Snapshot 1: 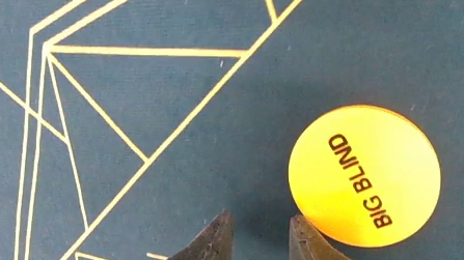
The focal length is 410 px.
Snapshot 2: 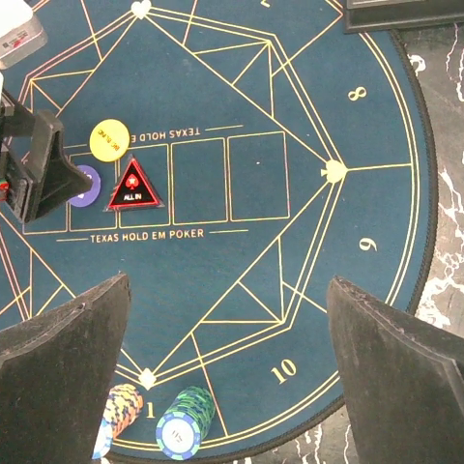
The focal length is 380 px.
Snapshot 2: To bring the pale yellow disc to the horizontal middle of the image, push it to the right.
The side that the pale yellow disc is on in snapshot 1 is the right.
